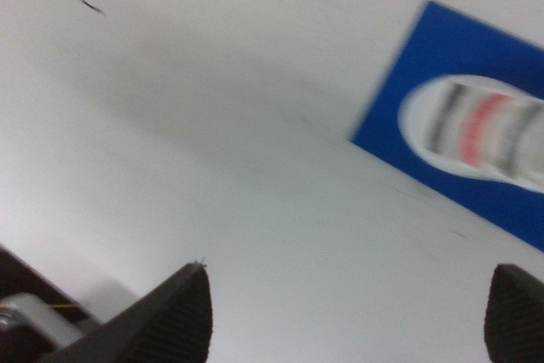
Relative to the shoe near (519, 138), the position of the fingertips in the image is lower.
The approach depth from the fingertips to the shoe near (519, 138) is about 12.6 cm.
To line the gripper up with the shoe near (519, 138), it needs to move 9.4 cm right.
